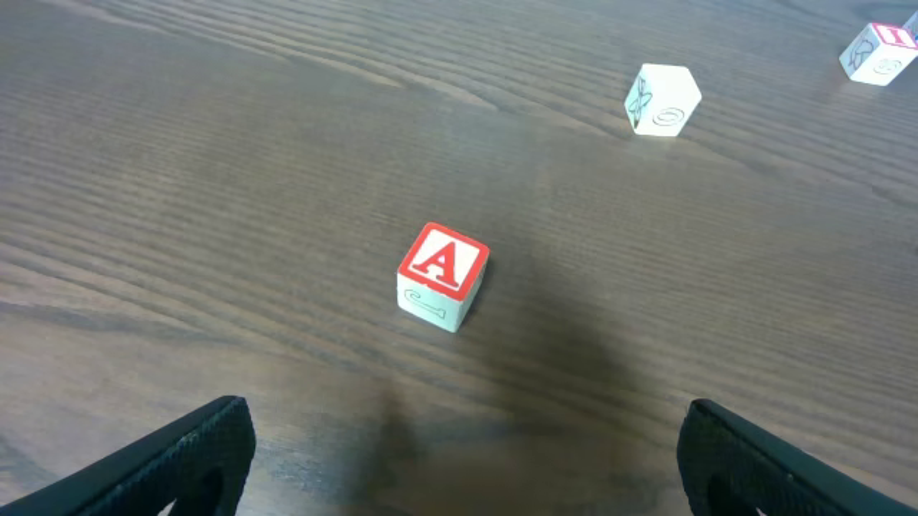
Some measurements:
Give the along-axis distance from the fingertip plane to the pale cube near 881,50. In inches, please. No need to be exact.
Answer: 12 inches ahead.
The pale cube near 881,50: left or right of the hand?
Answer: From what I can see, right.
